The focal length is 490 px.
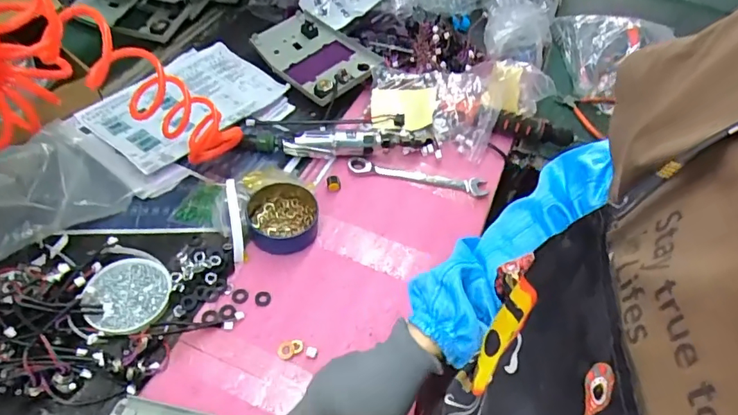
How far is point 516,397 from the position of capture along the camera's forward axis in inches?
10.64

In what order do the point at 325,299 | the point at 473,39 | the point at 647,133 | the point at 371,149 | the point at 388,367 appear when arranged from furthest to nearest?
the point at 473,39 → the point at 371,149 → the point at 325,299 → the point at 388,367 → the point at 647,133

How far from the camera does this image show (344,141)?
30.42 inches

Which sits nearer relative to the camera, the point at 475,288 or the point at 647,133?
the point at 647,133

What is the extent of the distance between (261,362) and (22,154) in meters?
0.420

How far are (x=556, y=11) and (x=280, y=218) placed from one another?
890mm

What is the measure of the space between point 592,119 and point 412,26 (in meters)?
0.391

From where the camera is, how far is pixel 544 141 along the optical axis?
855mm

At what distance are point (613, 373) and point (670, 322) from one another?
3.5cm

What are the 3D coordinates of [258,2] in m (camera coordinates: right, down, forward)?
(-0.232, -0.431, 1.040)

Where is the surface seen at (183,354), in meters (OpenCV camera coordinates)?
(-0.211, 0.167, 0.563)

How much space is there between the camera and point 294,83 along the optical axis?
0.873 meters

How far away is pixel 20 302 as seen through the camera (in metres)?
0.550

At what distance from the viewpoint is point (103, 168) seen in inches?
28.73

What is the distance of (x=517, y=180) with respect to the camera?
0.869 metres

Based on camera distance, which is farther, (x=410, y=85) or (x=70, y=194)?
(x=410, y=85)

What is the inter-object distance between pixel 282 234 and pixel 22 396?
1.093ft

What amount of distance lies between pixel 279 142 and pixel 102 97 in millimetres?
332

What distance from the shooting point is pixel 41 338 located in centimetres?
52.7

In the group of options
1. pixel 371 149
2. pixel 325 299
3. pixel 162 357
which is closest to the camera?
pixel 162 357

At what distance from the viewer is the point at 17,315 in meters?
0.540

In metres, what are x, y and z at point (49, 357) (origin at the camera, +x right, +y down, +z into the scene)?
(-0.339, 0.159, 0.523)

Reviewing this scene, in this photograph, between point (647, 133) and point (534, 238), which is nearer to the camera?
point (647, 133)
